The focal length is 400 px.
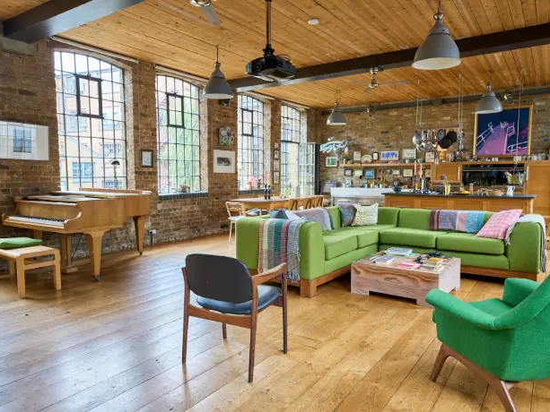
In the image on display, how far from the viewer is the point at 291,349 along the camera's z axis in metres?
3.00

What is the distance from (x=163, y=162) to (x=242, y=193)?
2285mm

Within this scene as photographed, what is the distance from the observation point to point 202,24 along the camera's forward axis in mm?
5360

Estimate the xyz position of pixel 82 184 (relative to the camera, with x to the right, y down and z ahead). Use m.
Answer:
(-3.23, -0.36, 6.78)

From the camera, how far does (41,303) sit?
4127mm

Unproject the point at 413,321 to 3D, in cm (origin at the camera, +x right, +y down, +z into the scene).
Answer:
(126, 106, 359)

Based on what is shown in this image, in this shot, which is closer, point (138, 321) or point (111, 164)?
point (138, 321)

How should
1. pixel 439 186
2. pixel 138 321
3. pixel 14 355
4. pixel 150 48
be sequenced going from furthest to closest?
1. pixel 439 186
2. pixel 150 48
3. pixel 138 321
4. pixel 14 355

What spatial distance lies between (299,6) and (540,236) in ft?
12.9

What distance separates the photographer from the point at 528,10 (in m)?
4.74

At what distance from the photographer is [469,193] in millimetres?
6981

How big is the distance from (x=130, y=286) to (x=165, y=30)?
3.52 metres

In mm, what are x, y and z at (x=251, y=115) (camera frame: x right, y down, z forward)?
(-587, -2284, 10074)

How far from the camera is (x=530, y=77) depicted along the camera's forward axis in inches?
318

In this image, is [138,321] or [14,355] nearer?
[14,355]

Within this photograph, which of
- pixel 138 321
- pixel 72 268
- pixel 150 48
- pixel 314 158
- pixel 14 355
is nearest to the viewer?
pixel 14 355

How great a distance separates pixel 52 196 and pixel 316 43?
4.40 meters

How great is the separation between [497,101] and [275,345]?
5451 millimetres

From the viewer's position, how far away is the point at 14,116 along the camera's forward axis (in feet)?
18.2

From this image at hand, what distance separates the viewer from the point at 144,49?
6476 millimetres

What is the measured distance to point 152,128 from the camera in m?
7.43

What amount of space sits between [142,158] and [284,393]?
19.0 feet

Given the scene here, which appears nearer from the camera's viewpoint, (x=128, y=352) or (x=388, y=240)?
(x=128, y=352)
